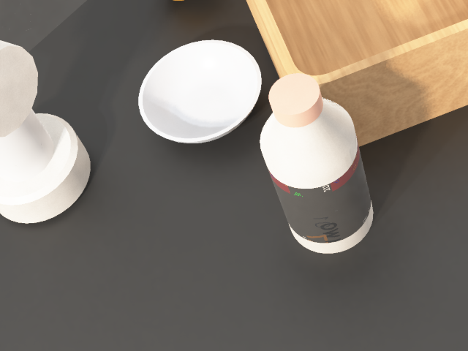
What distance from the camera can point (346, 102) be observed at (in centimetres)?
66.3

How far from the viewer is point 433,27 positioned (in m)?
0.747

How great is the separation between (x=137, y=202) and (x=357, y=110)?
17.8cm

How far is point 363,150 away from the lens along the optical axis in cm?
70.6

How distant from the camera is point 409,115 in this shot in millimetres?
695

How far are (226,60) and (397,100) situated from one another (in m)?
0.151

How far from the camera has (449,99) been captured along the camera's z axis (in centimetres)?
69.4

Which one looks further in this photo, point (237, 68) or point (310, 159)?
point (237, 68)

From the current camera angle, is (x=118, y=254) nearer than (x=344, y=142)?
No

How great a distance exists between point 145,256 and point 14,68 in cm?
16.2

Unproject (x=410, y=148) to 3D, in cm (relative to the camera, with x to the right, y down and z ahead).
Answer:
(12.6, -2.0, 69.7)

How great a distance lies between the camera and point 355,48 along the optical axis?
754mm

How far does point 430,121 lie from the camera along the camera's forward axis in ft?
2.315

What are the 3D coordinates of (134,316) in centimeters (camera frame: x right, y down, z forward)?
(-6.9, 9.7, 67.6)

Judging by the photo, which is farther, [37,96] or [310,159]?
[37,96]

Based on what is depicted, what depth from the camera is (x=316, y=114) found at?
56.7 cm

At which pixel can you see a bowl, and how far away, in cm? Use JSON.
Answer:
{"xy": [200, 91], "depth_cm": 76.5}

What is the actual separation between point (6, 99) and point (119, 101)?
0.153 meters
